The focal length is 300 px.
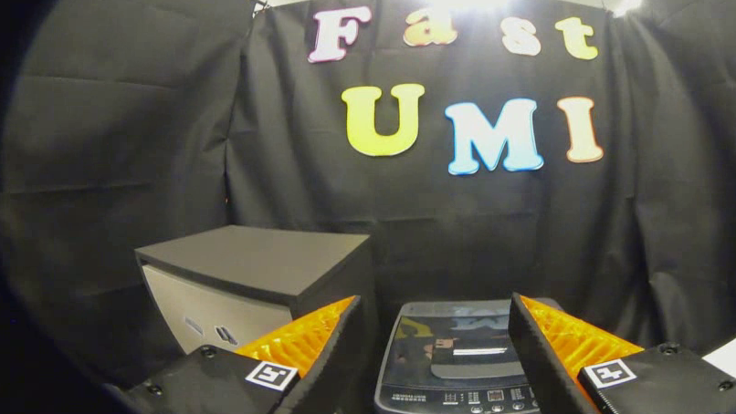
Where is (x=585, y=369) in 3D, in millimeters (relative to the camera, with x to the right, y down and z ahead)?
(60, 60, 59)

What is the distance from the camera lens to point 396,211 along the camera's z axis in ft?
3.632

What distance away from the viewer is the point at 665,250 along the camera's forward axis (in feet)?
2.077

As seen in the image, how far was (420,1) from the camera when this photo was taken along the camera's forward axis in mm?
1053

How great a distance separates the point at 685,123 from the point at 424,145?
1031 mm

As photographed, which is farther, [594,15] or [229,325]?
[594,15]

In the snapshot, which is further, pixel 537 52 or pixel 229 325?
pixel 537 52

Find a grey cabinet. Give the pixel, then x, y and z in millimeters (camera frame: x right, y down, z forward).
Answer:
(251, 281), at (-155, 110, 357)

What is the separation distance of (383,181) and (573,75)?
94.2 cm

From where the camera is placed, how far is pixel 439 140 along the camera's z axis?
107.4 centimetres

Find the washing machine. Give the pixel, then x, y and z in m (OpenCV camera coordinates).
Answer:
(457, 381), at (0.115, 0.317, 0.375)

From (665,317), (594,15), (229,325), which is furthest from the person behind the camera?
(594,15)

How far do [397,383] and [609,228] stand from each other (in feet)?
3.497

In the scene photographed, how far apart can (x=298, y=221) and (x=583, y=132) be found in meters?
1.176

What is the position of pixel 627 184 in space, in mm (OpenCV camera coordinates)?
(991, -81, 833)

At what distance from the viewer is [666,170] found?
650mm

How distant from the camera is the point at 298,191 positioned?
44.57 inches

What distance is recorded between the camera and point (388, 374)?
0.418 metres

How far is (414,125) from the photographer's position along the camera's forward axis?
1095mm
